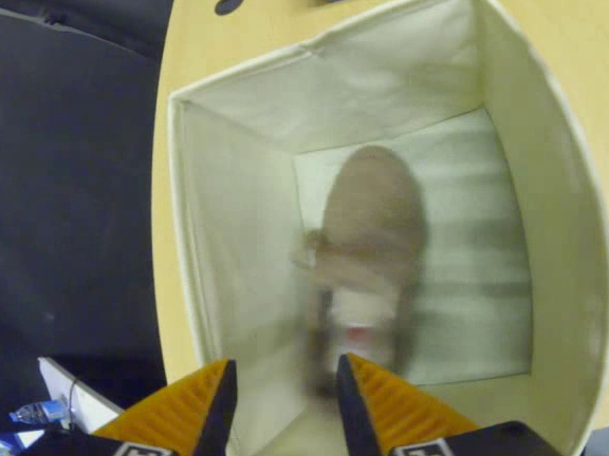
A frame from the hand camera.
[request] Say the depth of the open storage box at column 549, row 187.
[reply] approximately 5.9 in
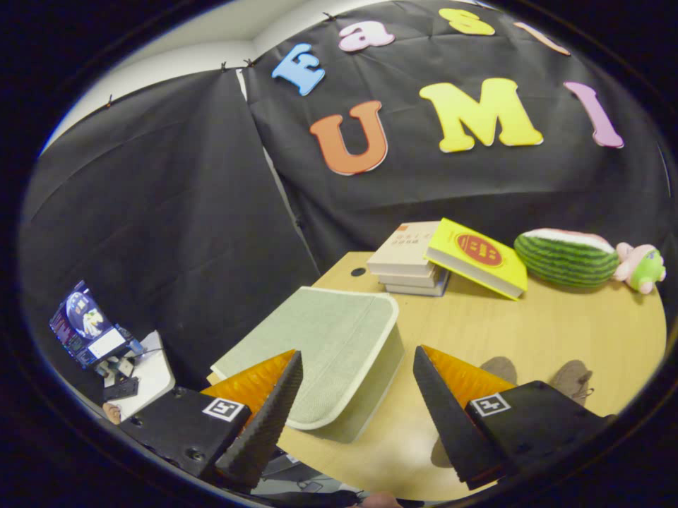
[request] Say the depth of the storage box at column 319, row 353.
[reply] approximately 10.8 in
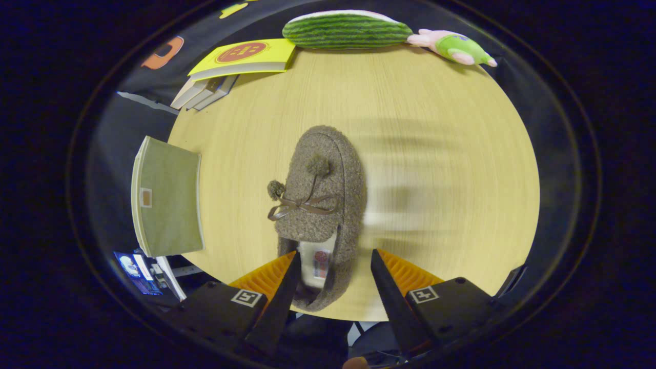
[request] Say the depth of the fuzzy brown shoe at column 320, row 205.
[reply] approximately 6.1 in
